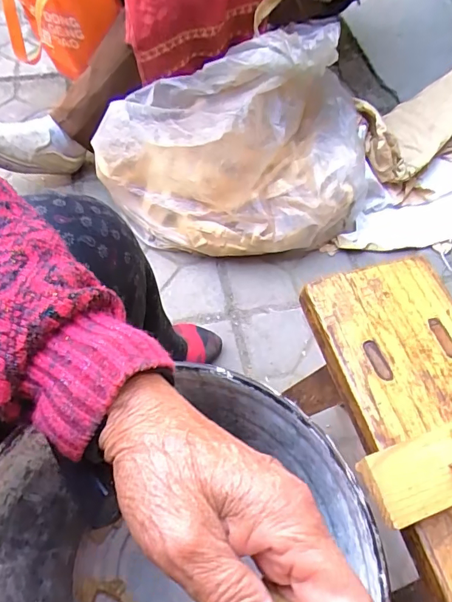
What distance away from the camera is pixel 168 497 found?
168 millimetres

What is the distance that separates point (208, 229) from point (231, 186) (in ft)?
0.291

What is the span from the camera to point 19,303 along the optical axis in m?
0.210

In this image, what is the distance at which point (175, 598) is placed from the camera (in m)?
0.581

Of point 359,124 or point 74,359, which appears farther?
point 359,124

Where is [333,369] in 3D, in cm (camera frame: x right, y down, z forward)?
(8.6, 5.5, 36.1)

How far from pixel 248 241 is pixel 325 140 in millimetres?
265

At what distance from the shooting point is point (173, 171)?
30.38 inches

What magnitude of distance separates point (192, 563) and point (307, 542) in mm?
41

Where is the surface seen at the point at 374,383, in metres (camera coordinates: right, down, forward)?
(0.113, 0.062, 0.342)

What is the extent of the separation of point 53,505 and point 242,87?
2.514 ft

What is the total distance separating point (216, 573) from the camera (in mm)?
159

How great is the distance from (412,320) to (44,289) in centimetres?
29.1

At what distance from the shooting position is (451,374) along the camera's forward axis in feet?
1.155

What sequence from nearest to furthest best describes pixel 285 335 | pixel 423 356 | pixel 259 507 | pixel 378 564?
pixel 259 507 → pixel 378 564 → pixel 423 356 → pixel 285 335

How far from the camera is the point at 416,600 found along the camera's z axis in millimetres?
317

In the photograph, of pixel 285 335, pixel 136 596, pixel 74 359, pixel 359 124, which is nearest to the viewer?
pixel 74 359

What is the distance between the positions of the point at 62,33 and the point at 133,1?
197mm

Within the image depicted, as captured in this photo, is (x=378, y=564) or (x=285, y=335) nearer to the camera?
(x=378, y=564)

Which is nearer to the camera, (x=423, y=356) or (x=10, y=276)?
(x=10, y=276)

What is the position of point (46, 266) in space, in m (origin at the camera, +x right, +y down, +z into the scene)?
(-0.092, -0.018, 0.232)

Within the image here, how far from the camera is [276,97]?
0.836 meters

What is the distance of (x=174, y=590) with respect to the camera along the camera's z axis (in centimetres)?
58.3
